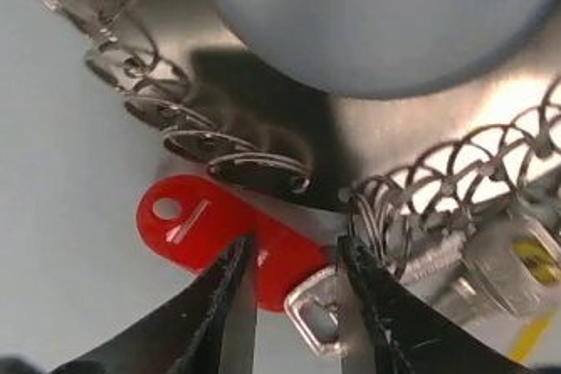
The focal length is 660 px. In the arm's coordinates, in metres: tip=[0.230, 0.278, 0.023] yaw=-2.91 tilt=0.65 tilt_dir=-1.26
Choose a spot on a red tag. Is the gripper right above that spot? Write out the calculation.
Red tag: at (190, 217)
Where the gripper would land: (296, 250)
Error right in the picture ≈ -0.024 m
Error up in the picture ≈ 0.009 m
Picture right, in the arm's axes = (cos(yaw), sin(yaw)) = (cos(-2.91), sin(-2.91)) = (-0.973, -0.230)
Picture up, in the arm's axes = (-sin(yaw), cos(yaw)) = (0.230, -0.973)
Move = error right × picture right + error up × picture up = -0.024 × (-0.973, -0.230) + 0.009 × (0.230, -0.973) = (0.025, -0.003) m
New position = tip + move = (0.230, 0.278) + (0.025, -0.003) = (0.255, 0.275) m
Distance to move = √(0.025² + (-0.003)²) = 0.025 m
Lined up (within 0.02 m)? 0.025 ≥ 0.02, so no
